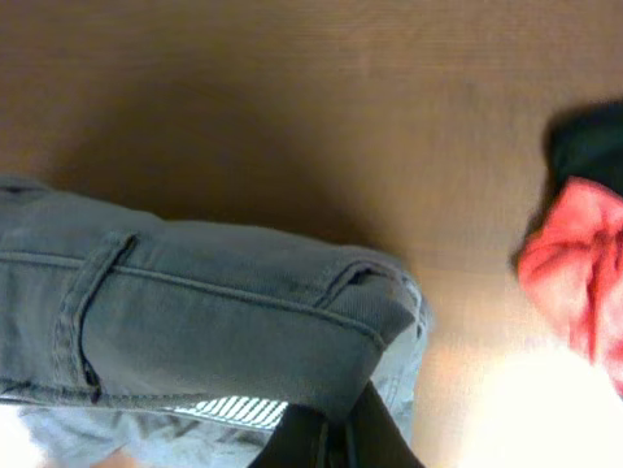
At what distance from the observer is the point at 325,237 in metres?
0.388

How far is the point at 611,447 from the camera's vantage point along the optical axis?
13.30 inches

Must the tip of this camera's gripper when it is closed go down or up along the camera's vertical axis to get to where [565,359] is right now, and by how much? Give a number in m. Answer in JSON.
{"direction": "down", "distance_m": 0.072}

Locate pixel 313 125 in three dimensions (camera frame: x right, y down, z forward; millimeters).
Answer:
(2, -99, 385)

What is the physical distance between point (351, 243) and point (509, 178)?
147 millimetres

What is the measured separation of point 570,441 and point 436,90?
1.056ft

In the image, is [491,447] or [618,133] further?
[491,447]

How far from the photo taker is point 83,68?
0.439 m

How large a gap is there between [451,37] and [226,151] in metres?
0.226

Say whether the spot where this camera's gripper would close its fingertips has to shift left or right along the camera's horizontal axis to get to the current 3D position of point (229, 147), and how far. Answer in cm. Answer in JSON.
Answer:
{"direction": "left", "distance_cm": 8.3}

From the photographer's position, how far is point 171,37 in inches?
16.25

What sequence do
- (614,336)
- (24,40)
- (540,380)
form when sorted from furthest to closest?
(24,40)
(540,380)
(614,336)

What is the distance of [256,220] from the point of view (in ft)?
1.323

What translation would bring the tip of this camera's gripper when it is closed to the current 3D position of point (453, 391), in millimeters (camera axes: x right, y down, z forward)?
(122, 106, 273)

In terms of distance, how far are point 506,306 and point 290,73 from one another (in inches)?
11.13

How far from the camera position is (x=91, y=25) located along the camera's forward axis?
0.434 meters

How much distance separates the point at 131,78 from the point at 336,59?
0.207m

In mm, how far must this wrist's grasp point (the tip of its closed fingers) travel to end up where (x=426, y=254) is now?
289

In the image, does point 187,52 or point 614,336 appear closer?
point 614,336

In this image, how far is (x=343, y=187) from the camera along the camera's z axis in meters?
0.381

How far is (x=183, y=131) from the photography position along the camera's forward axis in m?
0.416

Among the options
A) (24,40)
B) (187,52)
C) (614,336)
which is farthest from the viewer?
(24,40)

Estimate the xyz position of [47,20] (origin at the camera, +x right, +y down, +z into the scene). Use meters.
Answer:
(-0.272, -0.220, 0.446)

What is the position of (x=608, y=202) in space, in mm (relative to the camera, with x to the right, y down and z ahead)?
(225, -24, 305)

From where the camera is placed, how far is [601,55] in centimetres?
32.2

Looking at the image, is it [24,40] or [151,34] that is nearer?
[151,34]

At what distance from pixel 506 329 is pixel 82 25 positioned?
503 mm
